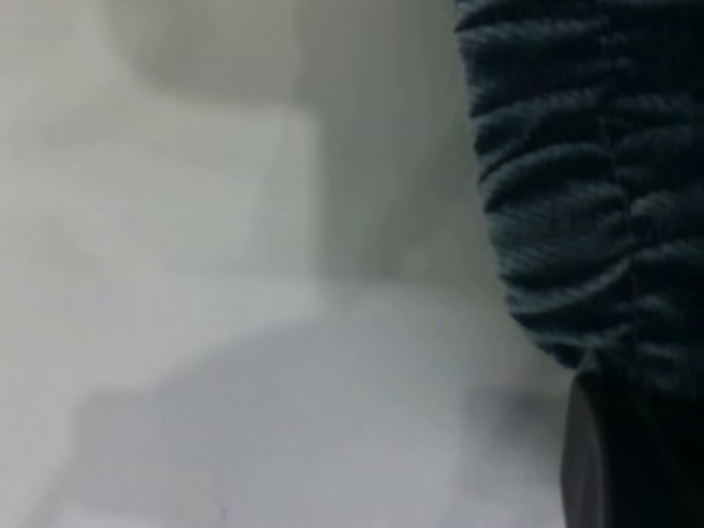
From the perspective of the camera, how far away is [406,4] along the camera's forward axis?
0.473 feet

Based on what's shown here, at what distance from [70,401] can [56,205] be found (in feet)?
0.12

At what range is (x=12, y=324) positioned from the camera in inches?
5.96

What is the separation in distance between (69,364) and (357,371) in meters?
0.05

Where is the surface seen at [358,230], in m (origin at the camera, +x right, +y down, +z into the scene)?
(0.001, -0.006, 0.152)

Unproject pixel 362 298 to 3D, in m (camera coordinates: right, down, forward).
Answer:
(0.002, 0.006, 0.155)

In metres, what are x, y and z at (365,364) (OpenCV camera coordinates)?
(0.003, 0.019, 0.158)

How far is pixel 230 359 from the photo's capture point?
0.16 metres

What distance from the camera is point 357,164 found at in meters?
0.15

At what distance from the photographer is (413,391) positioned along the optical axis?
0.16m

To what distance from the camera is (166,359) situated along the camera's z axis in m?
0.15

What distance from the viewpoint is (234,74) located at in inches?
5.68

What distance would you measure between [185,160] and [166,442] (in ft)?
0.17

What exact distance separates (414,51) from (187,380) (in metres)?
0.07

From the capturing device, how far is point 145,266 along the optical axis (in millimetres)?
151

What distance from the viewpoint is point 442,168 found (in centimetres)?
15.1

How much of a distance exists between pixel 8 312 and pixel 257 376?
1.79 inches

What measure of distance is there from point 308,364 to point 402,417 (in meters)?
0.02
